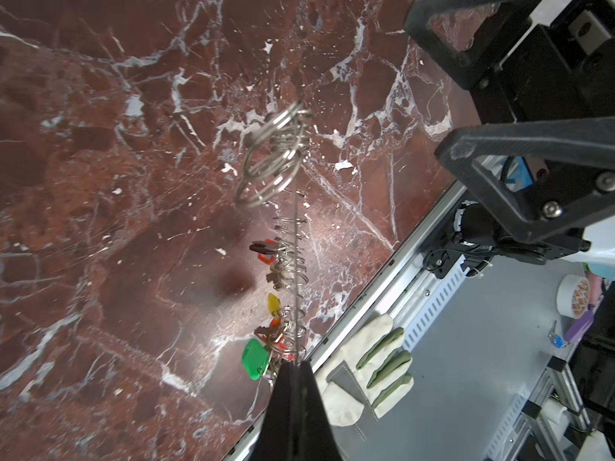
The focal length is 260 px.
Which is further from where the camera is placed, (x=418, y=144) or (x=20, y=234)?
(x=418, y=144)

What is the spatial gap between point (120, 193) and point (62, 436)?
0.738 feet

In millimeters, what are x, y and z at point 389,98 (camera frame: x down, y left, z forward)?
(-177, -117, 377)

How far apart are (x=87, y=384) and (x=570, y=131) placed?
0.389m

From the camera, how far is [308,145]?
323 mm

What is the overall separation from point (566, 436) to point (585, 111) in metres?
0.985

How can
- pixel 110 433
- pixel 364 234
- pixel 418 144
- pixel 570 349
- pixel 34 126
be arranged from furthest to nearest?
pixel 570 349 > pixel 418 144 > pixel 364 234 > pixel 110 433 > pixel 34 126

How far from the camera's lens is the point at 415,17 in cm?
16.0

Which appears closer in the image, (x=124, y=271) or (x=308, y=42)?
(x=124, y=271)

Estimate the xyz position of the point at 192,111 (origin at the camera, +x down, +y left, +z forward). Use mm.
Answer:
(-116, 121, 266)

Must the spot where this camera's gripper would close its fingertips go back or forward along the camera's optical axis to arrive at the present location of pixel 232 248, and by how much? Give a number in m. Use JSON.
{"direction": "forward", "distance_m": 0.201}

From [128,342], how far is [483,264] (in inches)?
22.09

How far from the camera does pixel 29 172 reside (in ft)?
0.699

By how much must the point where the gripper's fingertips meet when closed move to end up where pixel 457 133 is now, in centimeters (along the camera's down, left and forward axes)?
(-8.8, -6.7, 1.5)

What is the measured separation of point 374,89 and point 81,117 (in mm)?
341

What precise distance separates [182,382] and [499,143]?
1.112ft

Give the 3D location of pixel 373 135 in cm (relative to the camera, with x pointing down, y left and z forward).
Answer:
(-12.6, -9.3, 37.0)

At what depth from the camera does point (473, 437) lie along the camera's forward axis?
1.735ft

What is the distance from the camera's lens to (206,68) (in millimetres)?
269

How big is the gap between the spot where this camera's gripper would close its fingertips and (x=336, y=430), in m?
0.343

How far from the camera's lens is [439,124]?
42.5 centimetres

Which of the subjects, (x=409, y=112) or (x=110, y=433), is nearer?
(x=110, y=433)

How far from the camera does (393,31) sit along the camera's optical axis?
1.214 ft

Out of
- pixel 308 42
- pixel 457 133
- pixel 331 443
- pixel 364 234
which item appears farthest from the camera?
pixel 364 234

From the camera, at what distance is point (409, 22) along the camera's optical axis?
0.162 m

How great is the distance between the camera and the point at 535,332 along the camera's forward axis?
0.599m

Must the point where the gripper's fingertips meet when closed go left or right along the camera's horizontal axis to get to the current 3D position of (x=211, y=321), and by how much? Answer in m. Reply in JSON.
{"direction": "left", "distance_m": 0.105}
